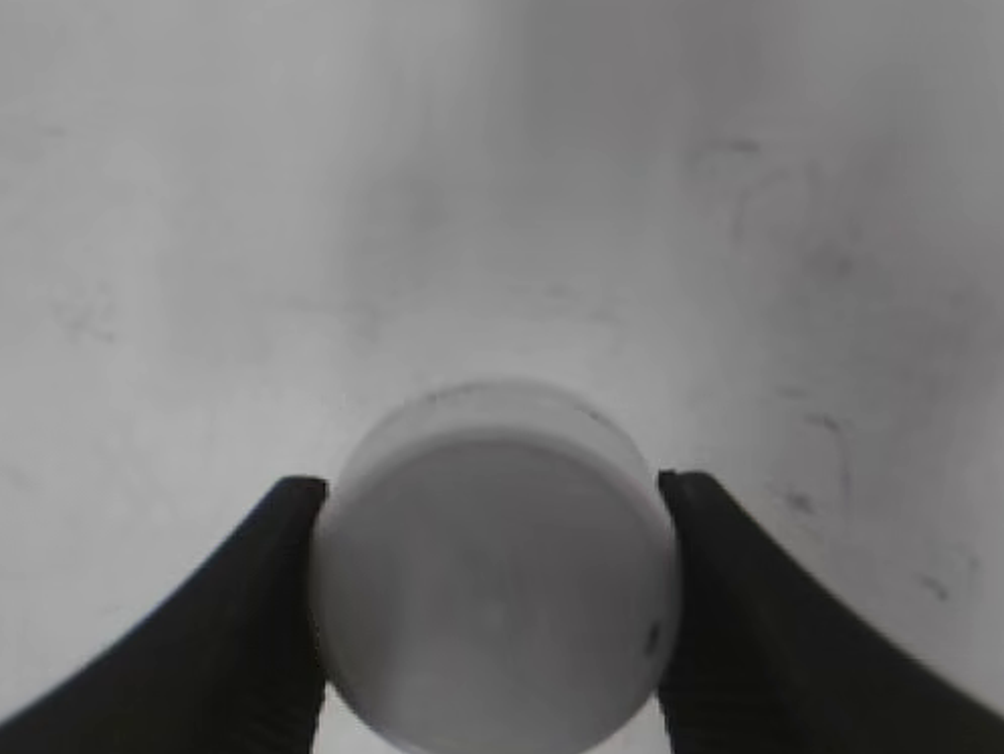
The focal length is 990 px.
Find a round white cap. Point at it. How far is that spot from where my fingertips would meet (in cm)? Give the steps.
Where the fingertips would meet: at (495, 549), depth ≈ 12.1 cm
Round white cap: at (495, 601), depth ≈ 10.3 cm
Forward = object depth - fingertip depth = 10.3 - 12.1 = -1.8 cm
Right of the fingertips ≈ 0.0 cm
Down from the fingertips ≈ 0.1 cm
Straight-line distance = √(forward² + right² + down²) = √((-1.8)² + 0.0² + 0.1²) = 1.8 cm
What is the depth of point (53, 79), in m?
0.170
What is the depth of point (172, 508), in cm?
18.3
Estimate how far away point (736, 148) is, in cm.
16.8
